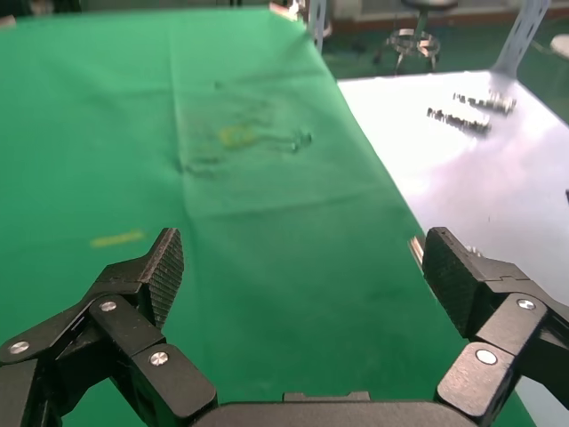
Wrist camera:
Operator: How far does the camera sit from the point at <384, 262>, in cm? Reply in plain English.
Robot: 41.4 cm or so.
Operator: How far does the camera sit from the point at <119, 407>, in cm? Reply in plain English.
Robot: 30.7 cm or so.
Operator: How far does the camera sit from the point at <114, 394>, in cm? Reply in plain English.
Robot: 31.3 cm or so.
